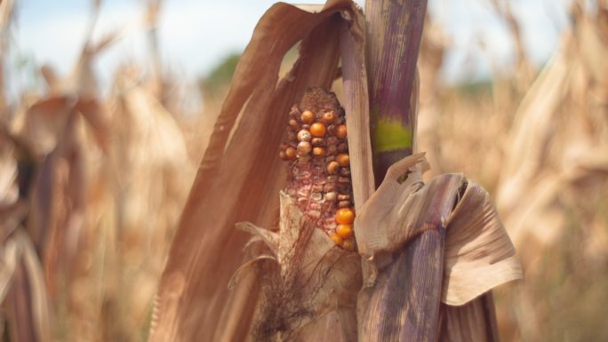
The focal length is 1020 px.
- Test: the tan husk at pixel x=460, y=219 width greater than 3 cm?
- Yep.
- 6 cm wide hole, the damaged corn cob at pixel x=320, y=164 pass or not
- Yep.
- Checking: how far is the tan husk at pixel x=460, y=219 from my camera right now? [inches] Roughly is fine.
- 21 in.
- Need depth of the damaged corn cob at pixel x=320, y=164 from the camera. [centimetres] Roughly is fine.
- 54 cm.
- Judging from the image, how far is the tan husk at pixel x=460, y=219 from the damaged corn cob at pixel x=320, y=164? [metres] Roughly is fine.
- 0.08 m.
